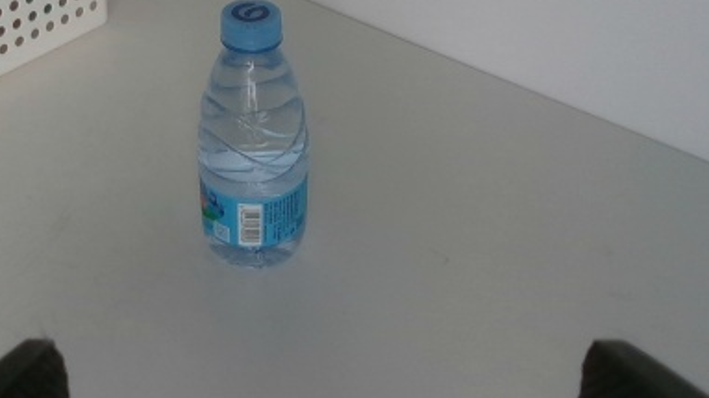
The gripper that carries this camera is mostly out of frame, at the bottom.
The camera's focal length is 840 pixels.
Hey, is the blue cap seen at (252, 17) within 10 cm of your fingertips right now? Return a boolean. False
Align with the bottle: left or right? Left
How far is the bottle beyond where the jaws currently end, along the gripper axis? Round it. 33 cm
